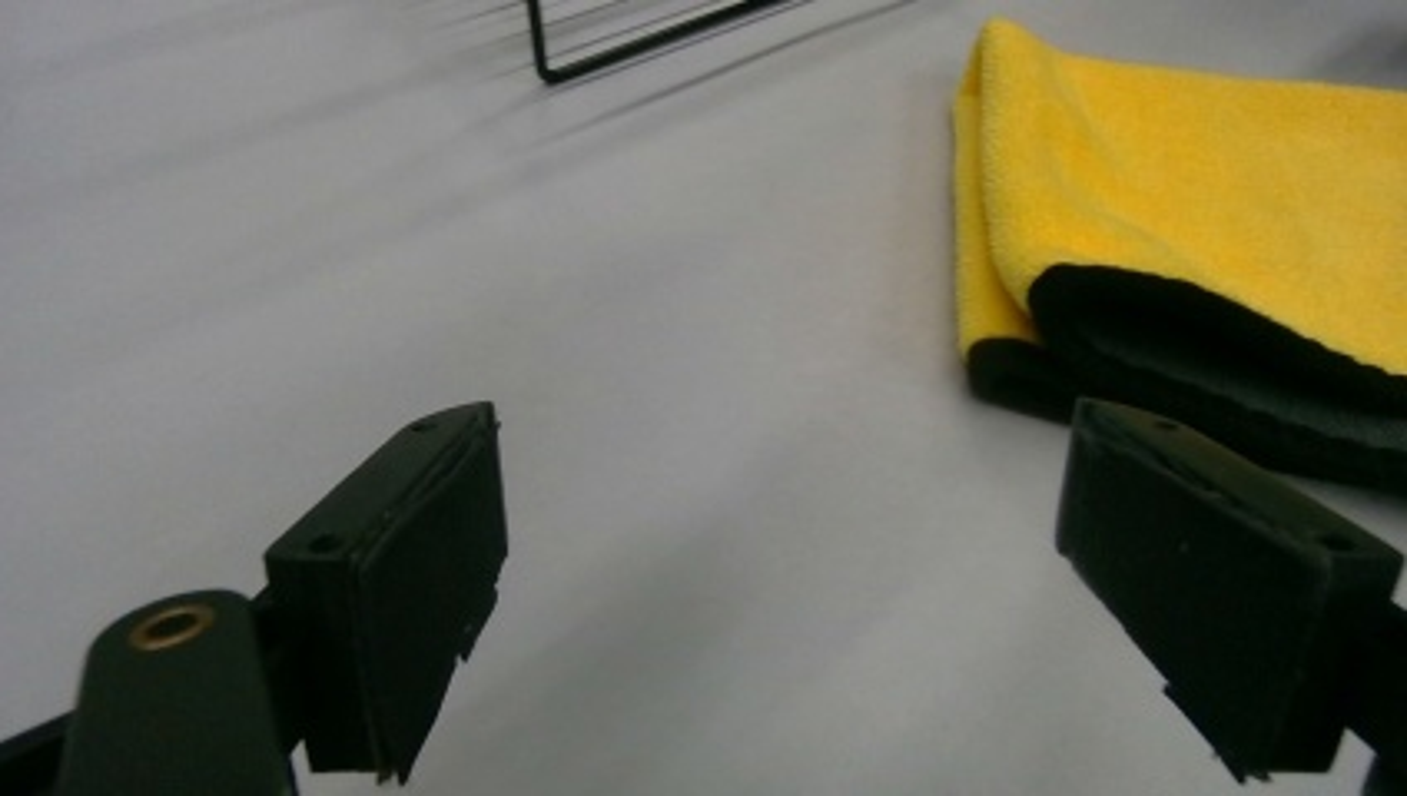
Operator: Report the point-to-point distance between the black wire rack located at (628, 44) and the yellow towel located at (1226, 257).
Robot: approximately 19.9 centimeters
